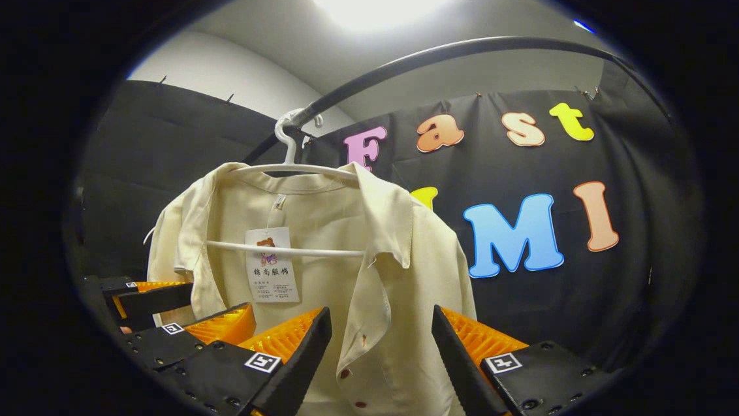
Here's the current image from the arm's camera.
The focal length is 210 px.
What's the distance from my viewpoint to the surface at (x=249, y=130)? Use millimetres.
1000
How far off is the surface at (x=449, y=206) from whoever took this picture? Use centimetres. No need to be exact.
77
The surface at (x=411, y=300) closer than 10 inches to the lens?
Yes
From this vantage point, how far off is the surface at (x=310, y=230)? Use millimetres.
210
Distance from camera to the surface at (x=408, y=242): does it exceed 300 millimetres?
No
